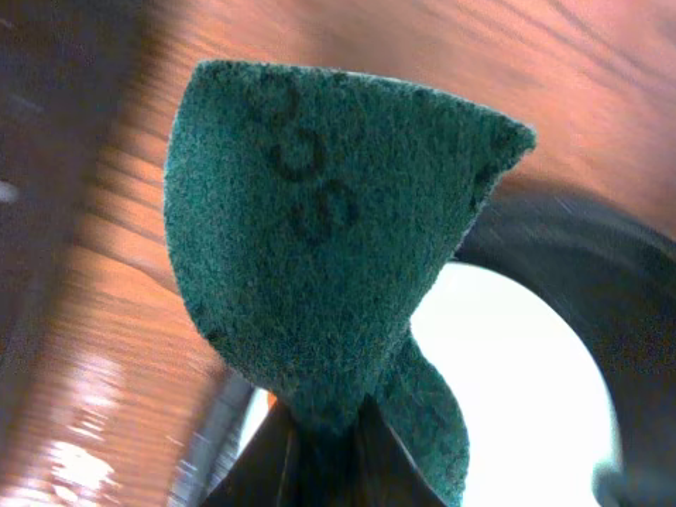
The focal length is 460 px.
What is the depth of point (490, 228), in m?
0.243
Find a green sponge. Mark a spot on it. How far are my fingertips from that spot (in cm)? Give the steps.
Where the fingertips would meet: at (321, 416), depth ≈ 9.5 cm
Green sponge: at (336, 167), depth ≈ 7.0 cm
Forward = object depth - fingertip depth = 7.0 - 9.5 = -2.5 cm
Right of the fingertips ≈ 0.3 cm
Down from the fingertips ≈ -4.7 cm
Total distance = √(forward² + right² + down²) = √((-2.5)² + 0.3² + (-4.7)²) = 5.3 cm
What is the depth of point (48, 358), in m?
0.198
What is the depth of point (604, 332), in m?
0.261
